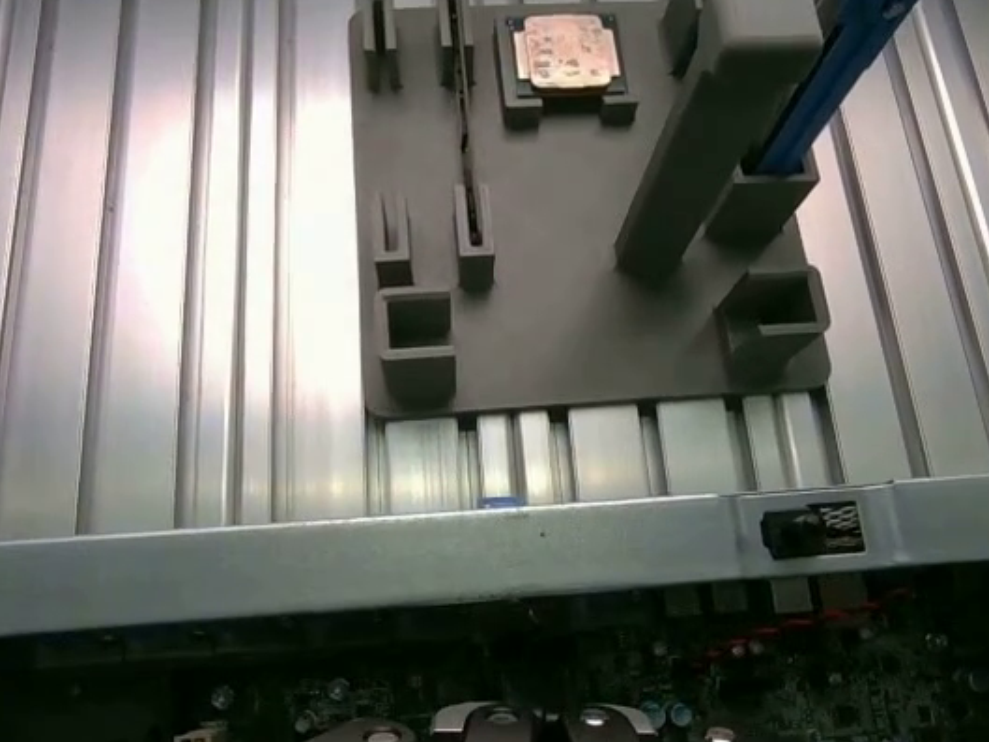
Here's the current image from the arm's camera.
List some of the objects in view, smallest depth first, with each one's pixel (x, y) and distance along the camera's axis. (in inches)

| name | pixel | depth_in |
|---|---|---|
| gray plastic block | [417, 354] | 11.6 |
| gray plastic block | [391, 253] | 12.6 |
| gray plastic block | [475, 247] | 12.7 |
| silver metal bar | [608, 455] | 12.8 |
| gray plastic block | [767, 318] | 13.0 |
| gray plastic block | [752, 210] | 13.2 |
| silver metal bar | [860, 393] | 13.3 |

